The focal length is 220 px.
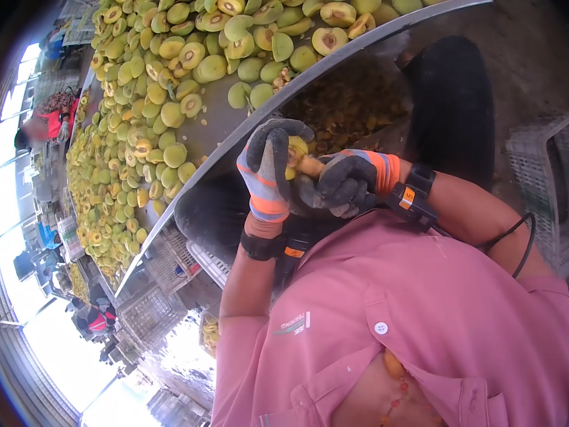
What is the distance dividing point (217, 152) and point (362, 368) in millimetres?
415

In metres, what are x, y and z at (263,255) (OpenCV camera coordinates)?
(-0.032, 0.061, 0.319)

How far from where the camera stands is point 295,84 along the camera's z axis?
30.2 centimetres

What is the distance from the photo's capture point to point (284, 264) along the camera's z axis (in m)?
0.348

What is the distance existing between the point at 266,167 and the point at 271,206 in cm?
5.2

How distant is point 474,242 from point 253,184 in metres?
0.299

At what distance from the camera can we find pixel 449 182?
227mm

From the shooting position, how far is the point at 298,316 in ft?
0.671

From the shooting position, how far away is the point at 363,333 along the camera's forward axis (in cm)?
15.8

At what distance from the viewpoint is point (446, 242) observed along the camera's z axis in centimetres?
17.8

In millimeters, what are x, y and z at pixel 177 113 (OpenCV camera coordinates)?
(-259, -238, 438)

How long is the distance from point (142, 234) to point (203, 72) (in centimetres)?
64.0

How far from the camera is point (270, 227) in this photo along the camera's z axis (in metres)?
0.296

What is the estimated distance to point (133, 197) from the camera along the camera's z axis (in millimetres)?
653

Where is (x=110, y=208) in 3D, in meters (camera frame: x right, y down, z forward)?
(-0.802, -0.035, 0.771)

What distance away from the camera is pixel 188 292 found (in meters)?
1.548

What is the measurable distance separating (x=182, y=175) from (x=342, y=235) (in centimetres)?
39.9
